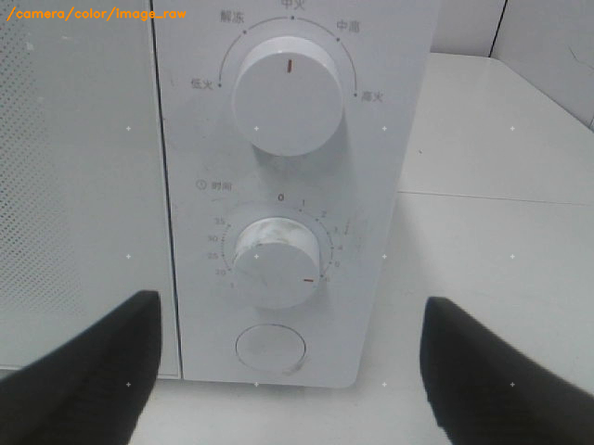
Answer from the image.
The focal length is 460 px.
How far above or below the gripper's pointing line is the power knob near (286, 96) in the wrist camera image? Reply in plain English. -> Estimate: 2.0 inches up.
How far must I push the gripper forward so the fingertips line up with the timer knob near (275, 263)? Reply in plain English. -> That'd be 2.5 inches.
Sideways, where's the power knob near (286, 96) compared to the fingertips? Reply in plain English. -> Best guess: 0.1 inches to the left.
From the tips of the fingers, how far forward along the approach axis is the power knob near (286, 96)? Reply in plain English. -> Roughly 2.0 inches ahead of the tips.
